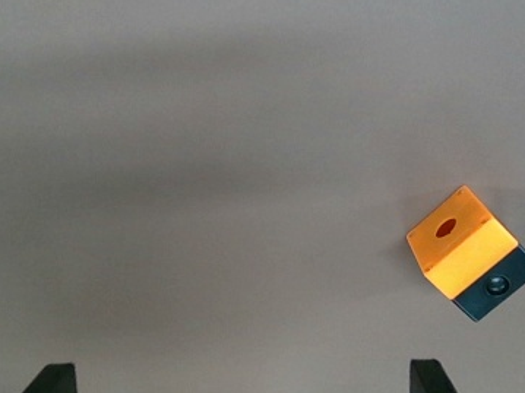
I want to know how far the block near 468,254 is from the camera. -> Its depth is about 44 cm.
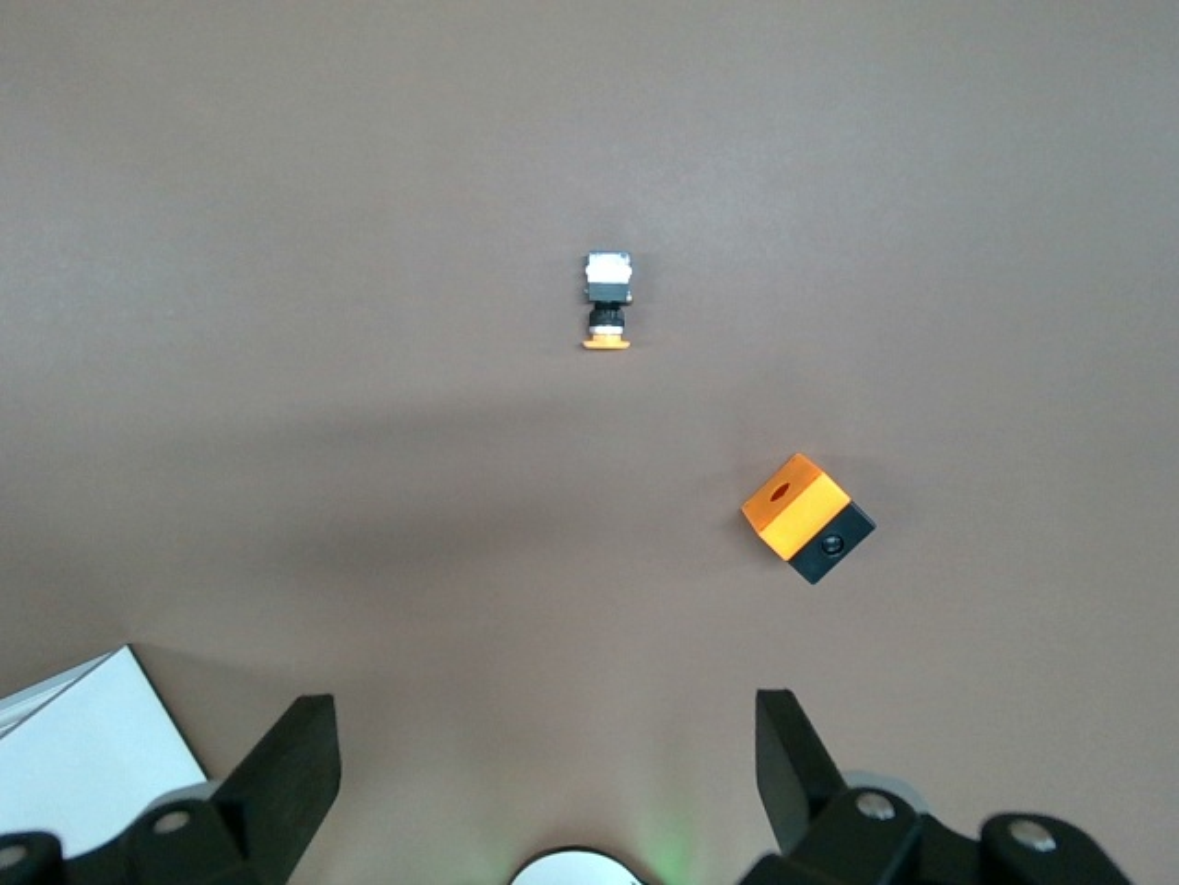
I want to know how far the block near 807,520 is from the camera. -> Its depth is about 56 cm.
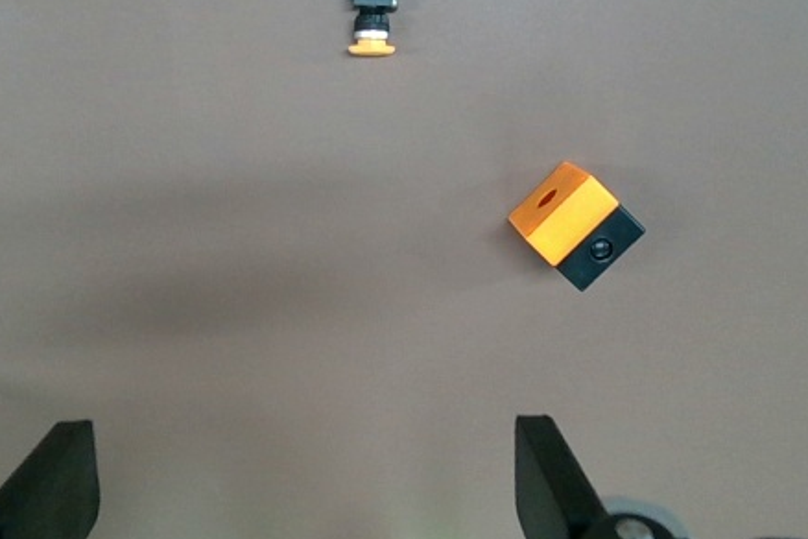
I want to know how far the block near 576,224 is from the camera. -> Its depth is about 56 cm.
